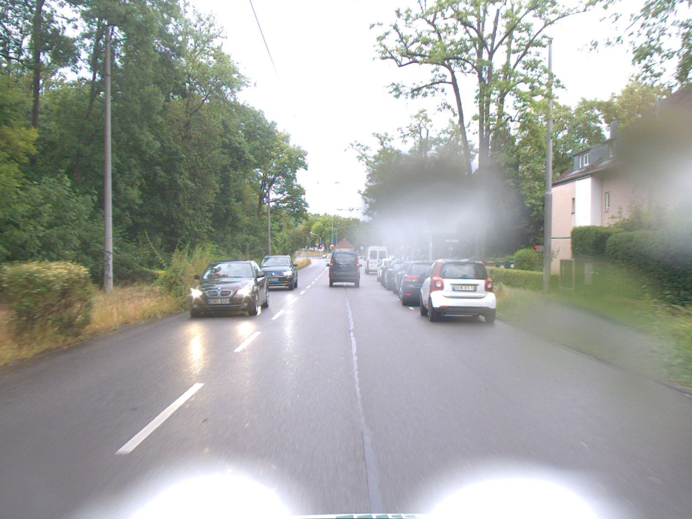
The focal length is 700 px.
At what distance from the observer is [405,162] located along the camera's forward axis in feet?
179

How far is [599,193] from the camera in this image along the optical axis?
131 feet

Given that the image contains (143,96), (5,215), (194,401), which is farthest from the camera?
(143,96)

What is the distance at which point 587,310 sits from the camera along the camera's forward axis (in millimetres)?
14445

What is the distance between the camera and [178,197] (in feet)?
136

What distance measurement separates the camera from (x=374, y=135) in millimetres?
62051

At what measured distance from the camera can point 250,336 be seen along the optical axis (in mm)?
13551

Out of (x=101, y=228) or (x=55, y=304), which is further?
(x=101, y=228)

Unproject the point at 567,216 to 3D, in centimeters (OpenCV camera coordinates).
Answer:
(1421, -264, 4468)

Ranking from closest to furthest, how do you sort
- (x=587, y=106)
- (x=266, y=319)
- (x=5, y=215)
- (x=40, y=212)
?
(x=266, y=319), (x=5, y=215), (x=40, y=212), (x=587, y=106)

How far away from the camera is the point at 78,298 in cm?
1325

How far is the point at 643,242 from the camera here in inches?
789

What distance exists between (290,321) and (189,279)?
20.9 ft

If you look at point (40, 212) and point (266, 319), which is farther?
point (40, 212)

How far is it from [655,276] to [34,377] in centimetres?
1622

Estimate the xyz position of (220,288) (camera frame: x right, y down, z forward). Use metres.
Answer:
(-3.37, 0.74, 18.84)

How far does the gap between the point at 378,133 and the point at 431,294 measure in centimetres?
4605

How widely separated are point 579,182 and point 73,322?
34.9 m

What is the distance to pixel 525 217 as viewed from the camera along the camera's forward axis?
192 feet

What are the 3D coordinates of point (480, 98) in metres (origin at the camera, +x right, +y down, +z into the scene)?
(4.91, -5.59, 25.36)

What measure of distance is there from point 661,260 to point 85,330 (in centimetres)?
1479

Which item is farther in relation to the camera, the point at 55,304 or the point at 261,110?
the point at 261,110

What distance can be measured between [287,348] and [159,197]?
1199 inches
